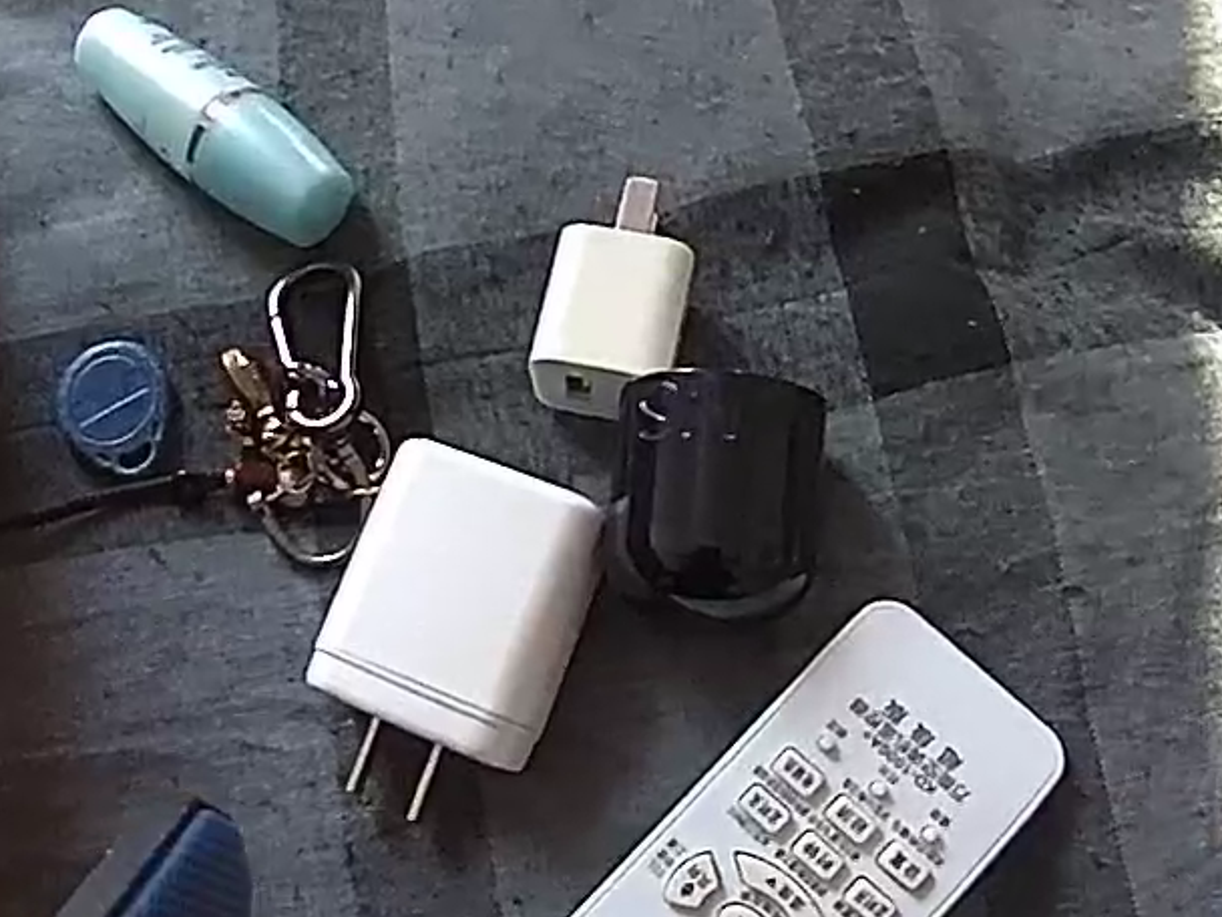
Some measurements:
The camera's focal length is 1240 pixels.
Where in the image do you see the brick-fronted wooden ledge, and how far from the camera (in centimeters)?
Can't see any brick-fronted wooden ledge
Point to the mint tube, then give the depth in centimeters.
column 212, row 123, 24 cm
